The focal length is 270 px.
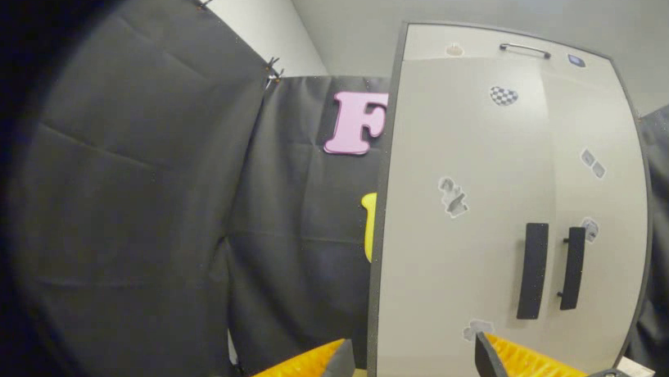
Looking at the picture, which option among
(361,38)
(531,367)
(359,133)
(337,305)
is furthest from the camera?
(361,38)

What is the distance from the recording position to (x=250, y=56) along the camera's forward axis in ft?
3.630

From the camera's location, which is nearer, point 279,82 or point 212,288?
point 212,288

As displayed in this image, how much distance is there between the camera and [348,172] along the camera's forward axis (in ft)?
3.064

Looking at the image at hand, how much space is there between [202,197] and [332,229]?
51.5cm

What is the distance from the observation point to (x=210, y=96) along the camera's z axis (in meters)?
0.934

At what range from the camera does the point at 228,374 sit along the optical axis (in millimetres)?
762

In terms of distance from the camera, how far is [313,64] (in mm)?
1984

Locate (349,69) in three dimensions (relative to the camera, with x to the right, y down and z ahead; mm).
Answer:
(71, -1306, 2312)

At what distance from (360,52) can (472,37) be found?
6.739 feet

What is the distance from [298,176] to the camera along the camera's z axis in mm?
986

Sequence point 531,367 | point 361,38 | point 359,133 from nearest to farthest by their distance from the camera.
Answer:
point 531,367 < point 359,133 < point 361,38

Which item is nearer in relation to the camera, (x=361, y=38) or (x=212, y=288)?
(x=212, y=288)

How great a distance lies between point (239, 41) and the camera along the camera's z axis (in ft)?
3.325

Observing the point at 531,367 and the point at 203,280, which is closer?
the point at 531,367

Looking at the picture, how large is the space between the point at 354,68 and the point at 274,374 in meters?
2.602

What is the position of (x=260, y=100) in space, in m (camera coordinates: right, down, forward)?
(-0.389, -0.491, 1.216)

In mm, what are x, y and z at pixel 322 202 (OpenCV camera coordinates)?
(-44, 53, 925)

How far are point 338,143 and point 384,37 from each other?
4.832ft

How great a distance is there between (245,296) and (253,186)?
0.477 m

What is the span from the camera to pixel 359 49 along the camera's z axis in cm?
199.5

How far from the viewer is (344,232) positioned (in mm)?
866

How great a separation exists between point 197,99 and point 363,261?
0.926 metres
